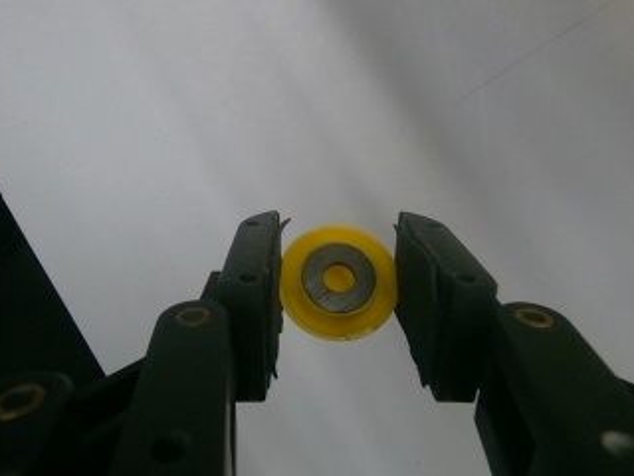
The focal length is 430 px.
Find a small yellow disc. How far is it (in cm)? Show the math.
Location: (337, 292)
Edges: (338, 227), (338, 340)
Span in the image = 340 − 227 = 113 px
Actual span ≈ 2.3 cm
Distance = focal length × actual span / span in the image = 430 × 2.3 / 113 = 8.8 cm
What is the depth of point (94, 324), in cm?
20.5
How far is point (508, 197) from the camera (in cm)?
20.6
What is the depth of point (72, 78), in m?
0.215
